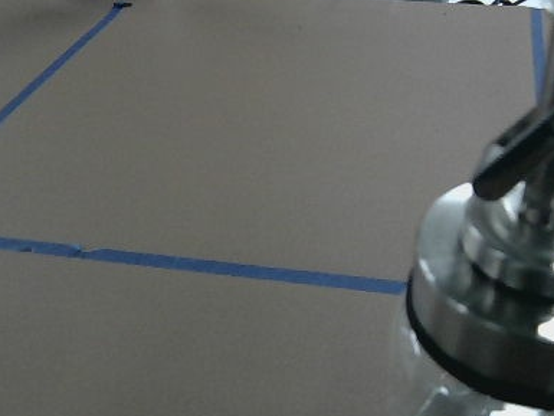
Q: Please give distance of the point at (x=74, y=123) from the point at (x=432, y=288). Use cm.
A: 42.8
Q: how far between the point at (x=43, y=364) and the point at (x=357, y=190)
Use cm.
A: 20.4
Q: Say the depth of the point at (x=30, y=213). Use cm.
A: 42.2
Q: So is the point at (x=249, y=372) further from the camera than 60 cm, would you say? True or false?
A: false
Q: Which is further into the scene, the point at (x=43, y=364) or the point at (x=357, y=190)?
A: point at (x=357, y=190)
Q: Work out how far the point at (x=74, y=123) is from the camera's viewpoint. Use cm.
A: 50.6
